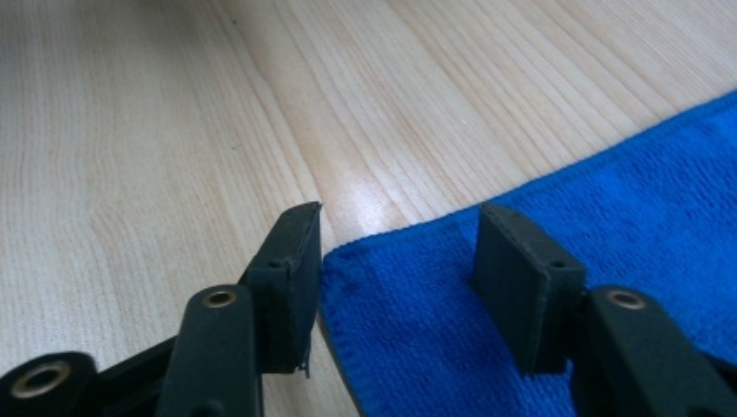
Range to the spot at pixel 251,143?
About 13.2 centimetres
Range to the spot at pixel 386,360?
About 10.1 centimetres
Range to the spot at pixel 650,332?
About 5.6 centimetres
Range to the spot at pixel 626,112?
About 14.8 centimetres
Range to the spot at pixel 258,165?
About 12.8 centimetres
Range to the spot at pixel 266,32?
About 15.8 centimetres
